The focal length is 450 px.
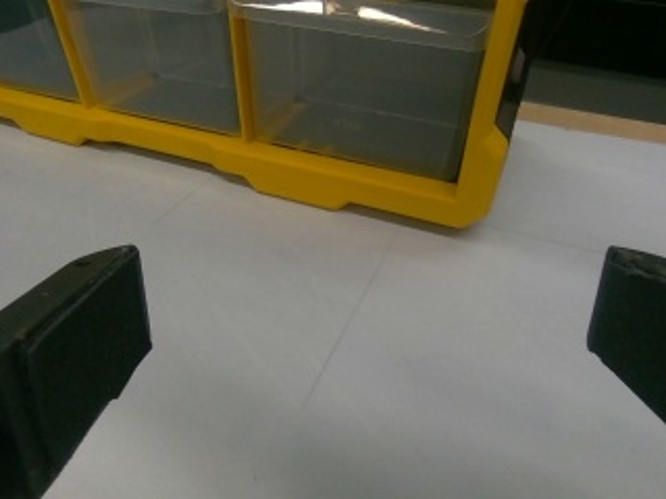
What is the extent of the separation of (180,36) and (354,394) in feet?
0.657

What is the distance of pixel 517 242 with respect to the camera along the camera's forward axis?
0.232 meters

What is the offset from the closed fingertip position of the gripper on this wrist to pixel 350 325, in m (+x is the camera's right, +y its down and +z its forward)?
(-0.001, 0.025, 0.077)

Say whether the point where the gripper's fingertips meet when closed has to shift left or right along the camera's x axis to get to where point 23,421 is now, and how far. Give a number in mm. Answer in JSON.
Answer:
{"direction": "left", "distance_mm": 48}

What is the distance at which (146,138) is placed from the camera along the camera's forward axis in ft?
0.917

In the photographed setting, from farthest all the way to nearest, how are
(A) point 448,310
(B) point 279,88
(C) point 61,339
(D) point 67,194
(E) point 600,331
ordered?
1. (D) point 67,194
2. (B) point 279,88
3. (A) point 448,310
4. (E) point 600,331
5. (C) point 61,339

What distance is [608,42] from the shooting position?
1.354 meters

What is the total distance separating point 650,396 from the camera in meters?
0.079

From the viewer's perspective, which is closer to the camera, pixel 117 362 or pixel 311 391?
pixel 117 362

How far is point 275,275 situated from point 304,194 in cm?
5.7

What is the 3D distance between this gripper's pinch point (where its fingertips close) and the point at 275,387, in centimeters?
7.5

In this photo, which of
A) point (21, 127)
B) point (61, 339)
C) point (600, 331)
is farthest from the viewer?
point (21, 127)

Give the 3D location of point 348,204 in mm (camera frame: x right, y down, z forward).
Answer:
(9, -25, 255)

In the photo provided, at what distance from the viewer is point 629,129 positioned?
38.4 cm

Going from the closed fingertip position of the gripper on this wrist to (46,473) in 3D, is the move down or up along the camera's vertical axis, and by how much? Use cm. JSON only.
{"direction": "down", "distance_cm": 2.4}

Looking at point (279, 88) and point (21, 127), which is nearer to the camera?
point (279, 88)

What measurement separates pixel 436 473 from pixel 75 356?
4.60 inches

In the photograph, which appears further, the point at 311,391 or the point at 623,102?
the point at 623,102

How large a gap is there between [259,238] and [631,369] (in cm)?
17.9

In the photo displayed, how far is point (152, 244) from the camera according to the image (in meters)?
0.227

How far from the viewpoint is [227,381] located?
16.8 centimetres

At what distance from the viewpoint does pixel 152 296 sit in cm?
20.1

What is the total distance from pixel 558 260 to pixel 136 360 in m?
0.201

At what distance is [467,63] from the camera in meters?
0.187

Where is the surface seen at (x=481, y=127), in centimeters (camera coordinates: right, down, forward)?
(6.3, -5.2, 19.2)

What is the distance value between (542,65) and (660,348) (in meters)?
1.641

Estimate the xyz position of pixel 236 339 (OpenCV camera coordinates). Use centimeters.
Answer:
(-3.9, 3.7, 18.2)
